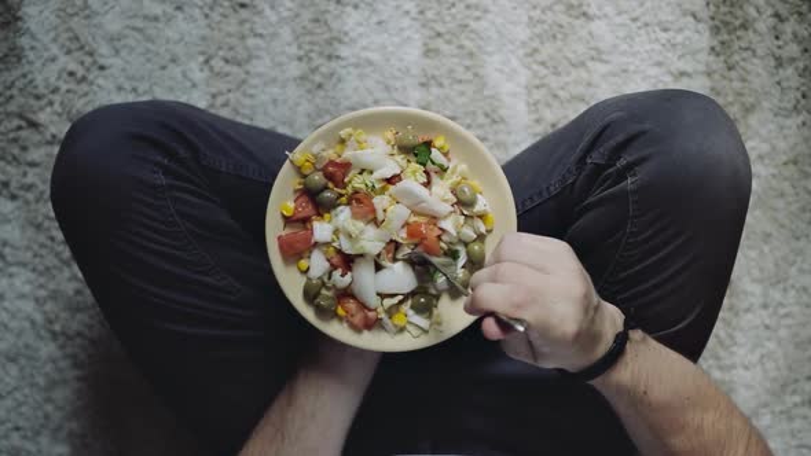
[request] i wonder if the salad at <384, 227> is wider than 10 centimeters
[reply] yep
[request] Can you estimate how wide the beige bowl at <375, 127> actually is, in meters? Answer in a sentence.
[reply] The real-world width of the beige bowl at <375, 127> is close to 0.197 meters.
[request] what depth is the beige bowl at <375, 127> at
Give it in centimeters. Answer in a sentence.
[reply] The range from the camera to the beige bowl at <375, 127> is 94.1 centimeters.
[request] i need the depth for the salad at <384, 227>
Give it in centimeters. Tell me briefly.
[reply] The depth of the salad at <384, 227> is 91.8 centimeters.
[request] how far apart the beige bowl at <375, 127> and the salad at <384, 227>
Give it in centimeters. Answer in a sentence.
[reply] A straight line from the beige bowl at <375, 127> to the salad at <384, 227> would be 8.5 centimeters long.
